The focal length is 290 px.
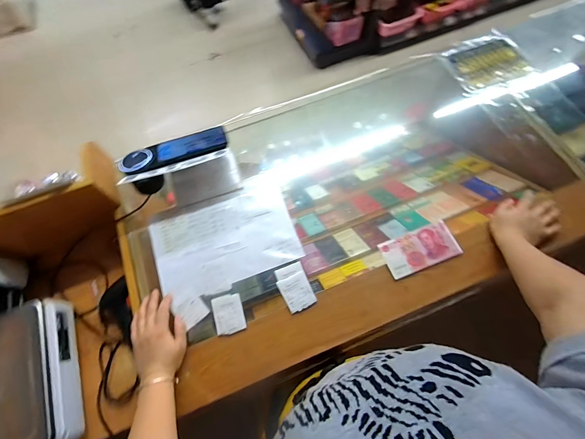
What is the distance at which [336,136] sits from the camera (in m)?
1.24

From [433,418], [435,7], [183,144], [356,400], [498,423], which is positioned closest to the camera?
[498,423]

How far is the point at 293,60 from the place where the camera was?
199.3cm

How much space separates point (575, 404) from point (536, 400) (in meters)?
0.02

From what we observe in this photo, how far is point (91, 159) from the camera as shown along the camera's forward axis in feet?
1.95

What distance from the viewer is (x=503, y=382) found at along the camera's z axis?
269 millimetres

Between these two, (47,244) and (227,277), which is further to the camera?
(47,244)

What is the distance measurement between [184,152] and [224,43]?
1981 millimetres

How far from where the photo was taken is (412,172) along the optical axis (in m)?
0.92

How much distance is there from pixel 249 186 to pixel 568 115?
820 millimetres

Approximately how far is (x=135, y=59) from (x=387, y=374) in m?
2.76

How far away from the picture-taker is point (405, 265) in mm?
604

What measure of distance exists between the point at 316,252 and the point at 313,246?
29 mm

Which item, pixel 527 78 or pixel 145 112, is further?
pixel 145 112

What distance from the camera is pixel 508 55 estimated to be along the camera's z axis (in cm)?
81.5

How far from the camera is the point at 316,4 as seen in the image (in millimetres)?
1899

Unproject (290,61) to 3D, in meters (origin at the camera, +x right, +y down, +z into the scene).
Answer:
(-0.015, -1.105, 1.994)

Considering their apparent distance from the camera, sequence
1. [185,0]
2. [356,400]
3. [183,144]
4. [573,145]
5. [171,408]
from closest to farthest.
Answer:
[356,400] < [171,408] < [183,144] < [573,145] < [185,0]

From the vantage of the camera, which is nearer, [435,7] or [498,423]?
[498,423]

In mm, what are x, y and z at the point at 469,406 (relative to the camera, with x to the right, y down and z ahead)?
(148, 156, 251)

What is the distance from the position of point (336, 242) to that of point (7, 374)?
1.18 m

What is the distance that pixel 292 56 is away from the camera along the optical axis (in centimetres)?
201.1

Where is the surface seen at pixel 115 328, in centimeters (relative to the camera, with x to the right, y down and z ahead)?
(-39.9, 24.6, 63.8)
